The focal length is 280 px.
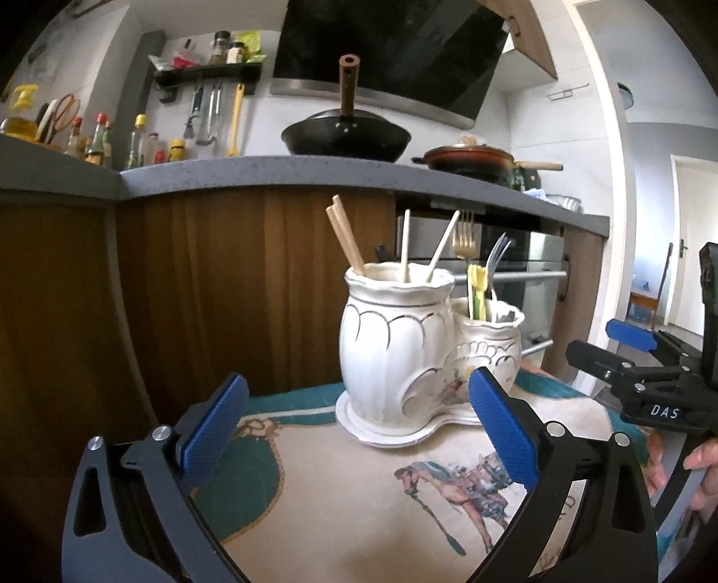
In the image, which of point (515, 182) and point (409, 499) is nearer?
point (409, 499)

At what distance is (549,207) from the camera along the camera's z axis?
569 mm

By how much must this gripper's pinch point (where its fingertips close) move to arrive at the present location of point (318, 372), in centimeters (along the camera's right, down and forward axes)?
(-7.2, 10.1, 34.3)

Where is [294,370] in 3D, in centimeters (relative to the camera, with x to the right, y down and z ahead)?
(-11.1, 12.7, 45.6)

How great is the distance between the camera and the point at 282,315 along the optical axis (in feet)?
1.404

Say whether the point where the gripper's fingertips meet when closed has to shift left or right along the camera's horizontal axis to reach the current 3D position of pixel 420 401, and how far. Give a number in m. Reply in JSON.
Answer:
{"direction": "right", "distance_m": 0.048}

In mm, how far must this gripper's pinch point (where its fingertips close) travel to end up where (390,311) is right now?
62

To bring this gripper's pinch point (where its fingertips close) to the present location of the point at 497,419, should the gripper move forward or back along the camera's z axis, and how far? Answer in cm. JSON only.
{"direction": "back", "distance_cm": 4.9}

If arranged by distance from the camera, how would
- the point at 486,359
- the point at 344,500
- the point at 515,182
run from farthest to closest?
the point at 515,182 → the point at 486,359 → the point at 344,500

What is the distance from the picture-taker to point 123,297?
1.051 feet

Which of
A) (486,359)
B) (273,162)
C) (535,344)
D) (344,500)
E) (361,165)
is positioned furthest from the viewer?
(535,344)

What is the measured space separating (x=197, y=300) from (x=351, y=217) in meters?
0.274

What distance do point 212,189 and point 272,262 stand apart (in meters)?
0.145

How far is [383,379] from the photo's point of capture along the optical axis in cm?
19.0

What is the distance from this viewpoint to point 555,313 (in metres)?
0.726

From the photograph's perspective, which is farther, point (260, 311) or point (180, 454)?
point (260, 311)

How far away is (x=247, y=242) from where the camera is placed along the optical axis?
380mm

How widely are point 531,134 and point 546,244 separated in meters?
0.894

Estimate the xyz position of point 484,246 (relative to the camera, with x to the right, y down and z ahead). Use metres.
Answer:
(0.269, -0.107, 0.543)

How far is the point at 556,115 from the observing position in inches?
34.00

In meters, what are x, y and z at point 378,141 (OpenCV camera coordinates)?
(0.047, -0.378, 0.601)

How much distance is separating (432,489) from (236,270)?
1.221 feet

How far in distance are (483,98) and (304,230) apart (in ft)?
3.733

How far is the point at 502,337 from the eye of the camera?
205 mm

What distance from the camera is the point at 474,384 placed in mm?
104

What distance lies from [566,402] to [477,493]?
188 millimetres

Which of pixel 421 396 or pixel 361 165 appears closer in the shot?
pixel 421 396
